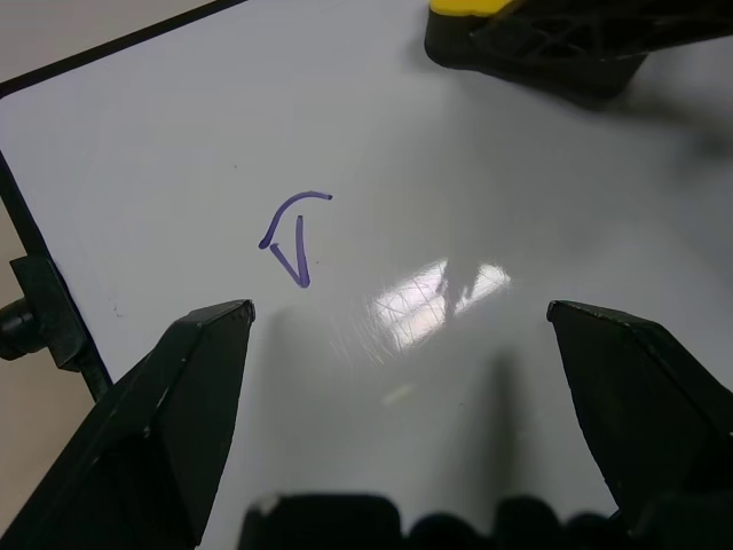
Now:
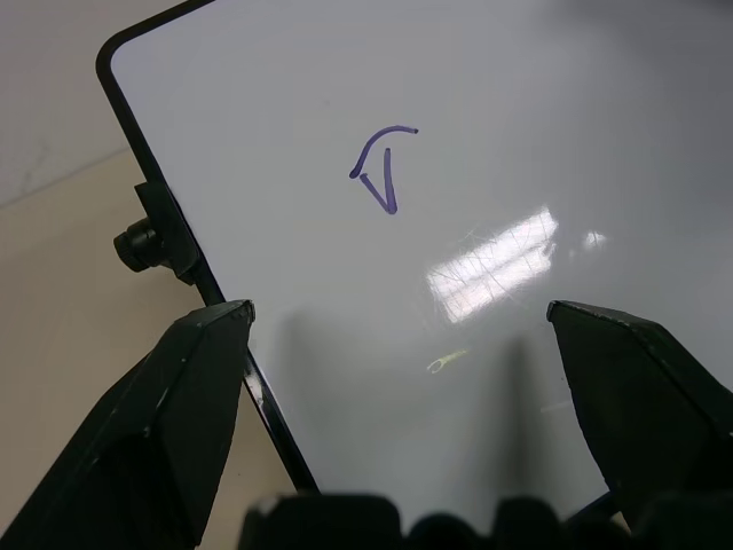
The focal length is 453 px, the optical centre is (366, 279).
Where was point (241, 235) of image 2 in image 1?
[135, 314]
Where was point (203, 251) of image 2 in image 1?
[92, 335]
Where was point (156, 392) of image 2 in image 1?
on the gripper
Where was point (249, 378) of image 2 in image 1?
hidden
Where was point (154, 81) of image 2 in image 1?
[37, 141]
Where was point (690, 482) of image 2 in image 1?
on the gripper
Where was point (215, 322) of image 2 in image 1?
on the gripper
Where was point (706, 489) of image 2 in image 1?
on the gripper
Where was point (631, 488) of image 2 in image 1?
on the gripper
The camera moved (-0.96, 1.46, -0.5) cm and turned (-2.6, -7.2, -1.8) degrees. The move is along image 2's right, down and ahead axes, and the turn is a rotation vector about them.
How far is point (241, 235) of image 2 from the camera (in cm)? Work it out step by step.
Match in image 1: (135, 314)
Lens distortion: small
Without the rotation = (135, 314) rotated by (2.6, 7.2, 1.8) degrees = (203, 286)
Shift in y = 286 - 235 = 51 px
Pixels from centre = 286 - 279 = 7 px
Depth = (focal length · move down - pixels from centre · move ahead) / shift = (453 · 1.46 - 7 · (-0.5)) / 51 = (661.38 - (-3.5)) / 51 = 664.88 / 51 = 13.0 cm
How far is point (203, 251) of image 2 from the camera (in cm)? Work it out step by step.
Match in image 1: (92, 335)
Lens distortion: small
Without the rotation = (92, 335) rotated by (2.6, 7.2, 1.8) degrees = (164, 304)
Shift in y = 304 - 251 = 53 px
Pixels from centre = 304 - 279 = 25 px
Depth = (focal length · move down - pixels from centre · move ahead) / shift = (453 · 1.46 - 25 · (-0.5)) / 53 = (661.38 - (-12.5)) / 53 = 673.88 / 53 = 12.7 cm
